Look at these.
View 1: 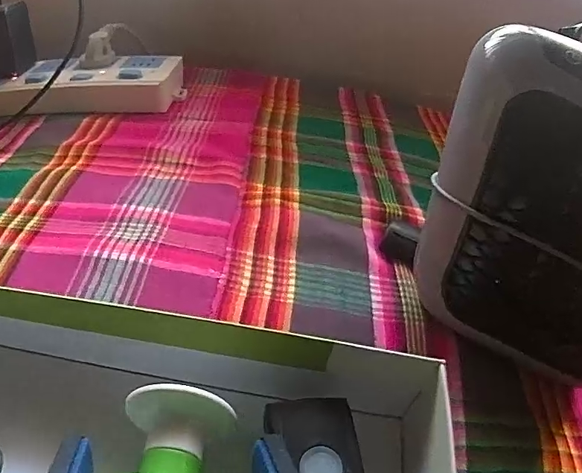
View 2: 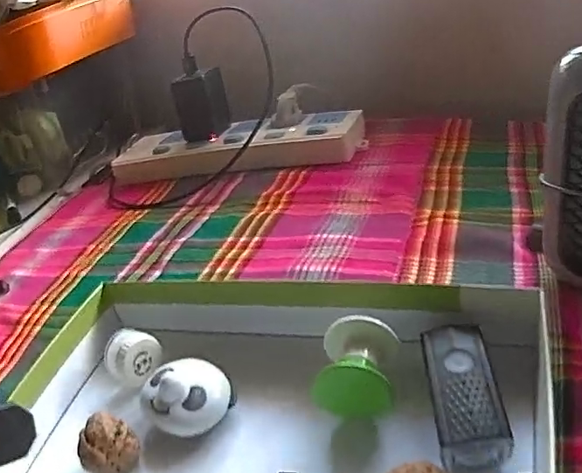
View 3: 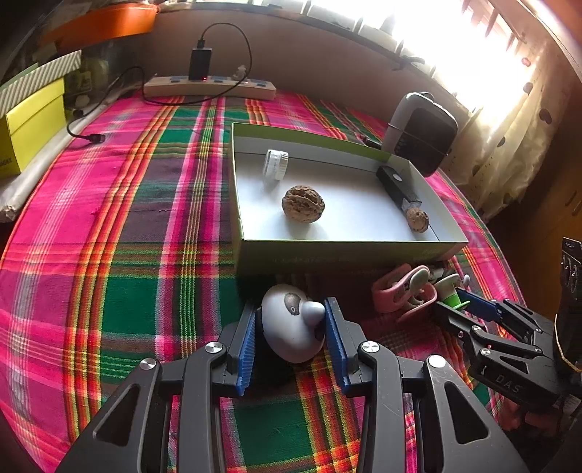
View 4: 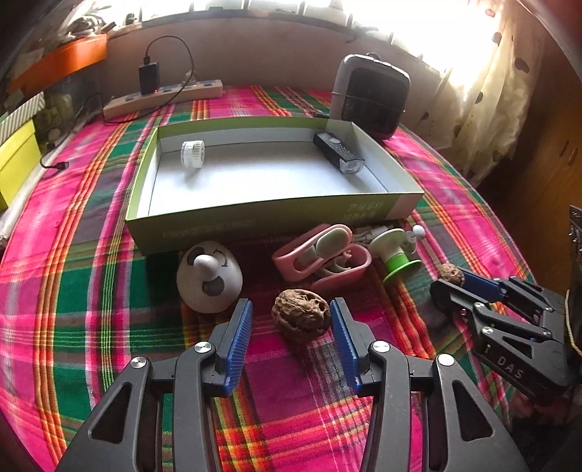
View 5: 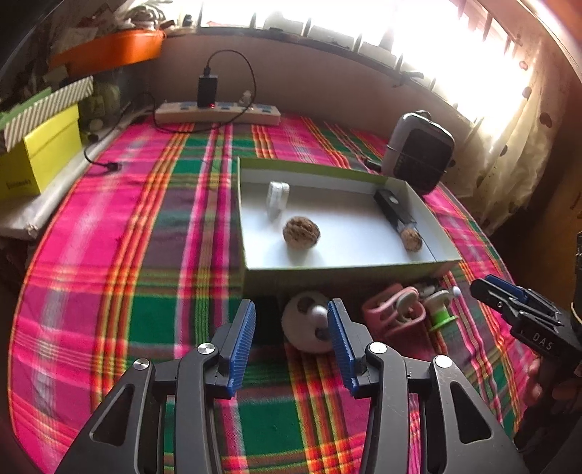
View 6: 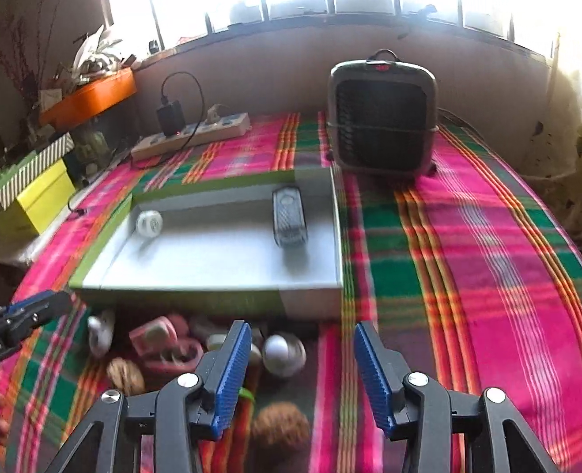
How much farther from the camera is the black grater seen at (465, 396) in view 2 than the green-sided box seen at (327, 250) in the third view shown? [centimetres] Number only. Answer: 5.7
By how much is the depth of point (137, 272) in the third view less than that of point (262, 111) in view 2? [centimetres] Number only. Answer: 52.6
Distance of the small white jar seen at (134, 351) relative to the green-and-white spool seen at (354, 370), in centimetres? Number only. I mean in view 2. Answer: 11.7
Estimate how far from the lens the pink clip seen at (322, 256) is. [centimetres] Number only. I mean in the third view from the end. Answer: 13.1
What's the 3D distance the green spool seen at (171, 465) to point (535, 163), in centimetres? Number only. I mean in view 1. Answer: 14.7
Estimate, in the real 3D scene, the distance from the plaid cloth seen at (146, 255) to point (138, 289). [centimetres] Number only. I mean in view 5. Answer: 3.2
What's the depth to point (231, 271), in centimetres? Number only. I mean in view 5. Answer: 17.1
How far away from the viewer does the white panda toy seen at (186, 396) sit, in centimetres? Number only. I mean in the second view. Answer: 22.5
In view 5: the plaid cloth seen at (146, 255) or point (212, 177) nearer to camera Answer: plaid cloth seen at (146, 255)
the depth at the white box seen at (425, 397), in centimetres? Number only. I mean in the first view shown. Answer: 13.8
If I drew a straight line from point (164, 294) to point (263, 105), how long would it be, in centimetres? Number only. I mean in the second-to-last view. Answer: 43.9
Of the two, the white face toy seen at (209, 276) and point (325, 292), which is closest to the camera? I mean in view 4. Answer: white face toy seen at (209, 276)
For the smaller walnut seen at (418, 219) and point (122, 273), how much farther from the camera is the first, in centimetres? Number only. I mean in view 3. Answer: 9.4
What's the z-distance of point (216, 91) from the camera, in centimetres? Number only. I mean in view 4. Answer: 33.7
